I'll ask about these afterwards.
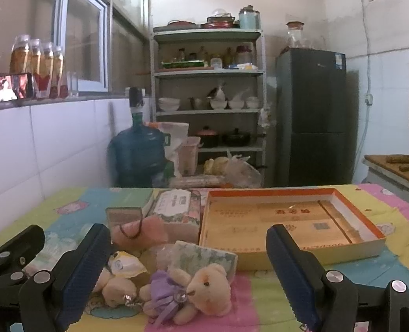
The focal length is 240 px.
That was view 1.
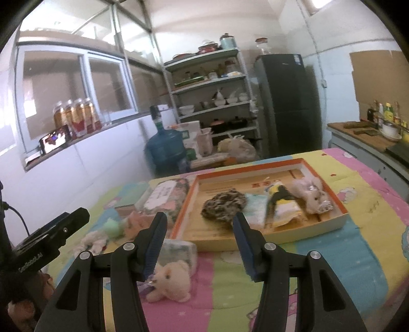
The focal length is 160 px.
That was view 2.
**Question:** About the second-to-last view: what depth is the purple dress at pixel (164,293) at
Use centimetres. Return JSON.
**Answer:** {"result_cm": 24}

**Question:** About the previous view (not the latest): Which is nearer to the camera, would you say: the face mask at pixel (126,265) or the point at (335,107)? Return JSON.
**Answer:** {"result": "face mask at pixel (126,265)"}

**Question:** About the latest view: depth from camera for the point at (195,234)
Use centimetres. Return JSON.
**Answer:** {"result_cm": 28}

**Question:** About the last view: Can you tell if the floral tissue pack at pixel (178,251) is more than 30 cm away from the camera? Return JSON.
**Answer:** {"result": false}

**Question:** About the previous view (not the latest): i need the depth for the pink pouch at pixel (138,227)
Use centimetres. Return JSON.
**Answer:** {"result_cm": 33}

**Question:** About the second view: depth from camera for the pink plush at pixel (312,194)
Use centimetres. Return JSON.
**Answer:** {"result_cm": 23}

